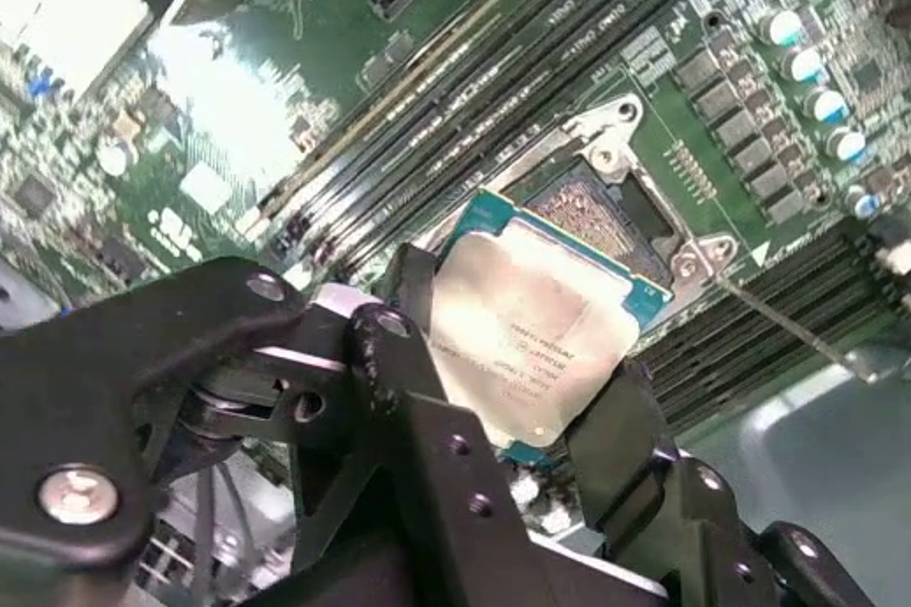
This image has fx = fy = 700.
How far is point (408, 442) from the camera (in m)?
0.083
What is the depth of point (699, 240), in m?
0.225
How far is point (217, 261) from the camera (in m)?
0.104
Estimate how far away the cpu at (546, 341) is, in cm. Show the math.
Real size ≈ 4.2 cm
Edges: (434, 276), (609, 377)
Size in the image = √((609 - 434)² + (377 - 276)²) = 202 px
Distance = focal length × real size / size in the image = 700 × 4.2 / 202 = 14.6 cm
